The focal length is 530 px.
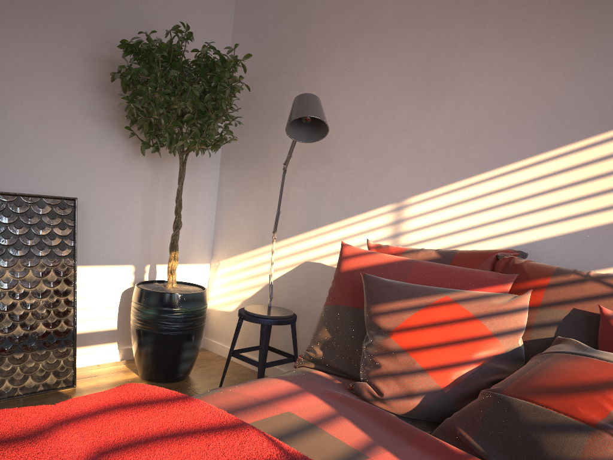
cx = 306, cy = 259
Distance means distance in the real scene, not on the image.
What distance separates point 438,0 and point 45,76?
80.8 inches

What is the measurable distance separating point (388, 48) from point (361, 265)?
129 cm

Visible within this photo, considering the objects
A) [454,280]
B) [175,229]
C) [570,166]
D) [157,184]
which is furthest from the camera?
[157,184]

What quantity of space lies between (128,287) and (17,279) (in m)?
0.77

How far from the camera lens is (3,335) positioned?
8.55 feet

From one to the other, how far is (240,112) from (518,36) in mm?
1846

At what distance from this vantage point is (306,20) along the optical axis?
3169 mm

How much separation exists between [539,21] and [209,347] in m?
2.81

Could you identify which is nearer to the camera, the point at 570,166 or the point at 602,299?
the point at 602,299

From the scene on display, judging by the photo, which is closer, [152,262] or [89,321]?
[89,321]

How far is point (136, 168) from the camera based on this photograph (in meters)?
3.26

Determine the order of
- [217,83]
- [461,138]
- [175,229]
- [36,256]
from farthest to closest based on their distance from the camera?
[175,229], [217,83], [36,256], [461,138]

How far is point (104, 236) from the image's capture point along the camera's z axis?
10.4 feet

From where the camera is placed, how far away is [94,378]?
9.91 ft

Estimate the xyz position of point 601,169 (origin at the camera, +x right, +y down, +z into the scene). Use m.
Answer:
(1.18, -0.36, 2.12)

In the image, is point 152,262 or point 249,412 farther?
point 152,262

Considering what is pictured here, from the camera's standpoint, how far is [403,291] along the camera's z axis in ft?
6.23

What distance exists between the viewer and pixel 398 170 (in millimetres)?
2747

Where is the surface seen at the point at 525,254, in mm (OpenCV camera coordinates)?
(921, -18, 2225)

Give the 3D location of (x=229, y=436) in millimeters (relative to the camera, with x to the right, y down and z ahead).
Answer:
(-163, 374, 1120)

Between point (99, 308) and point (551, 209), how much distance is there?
8.36ft

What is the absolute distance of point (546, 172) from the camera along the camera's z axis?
7.41 ft

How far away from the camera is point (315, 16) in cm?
312
